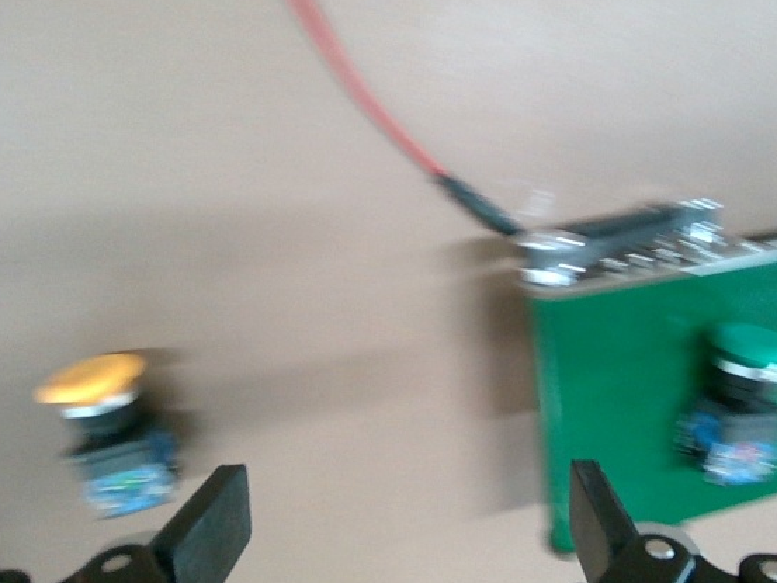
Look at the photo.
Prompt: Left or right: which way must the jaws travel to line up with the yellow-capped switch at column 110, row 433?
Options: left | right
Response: left

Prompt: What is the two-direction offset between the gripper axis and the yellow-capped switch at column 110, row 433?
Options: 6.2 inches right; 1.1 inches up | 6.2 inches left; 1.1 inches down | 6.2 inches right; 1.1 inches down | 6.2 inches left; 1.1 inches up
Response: 6.2 inches left; 1.1 inches down

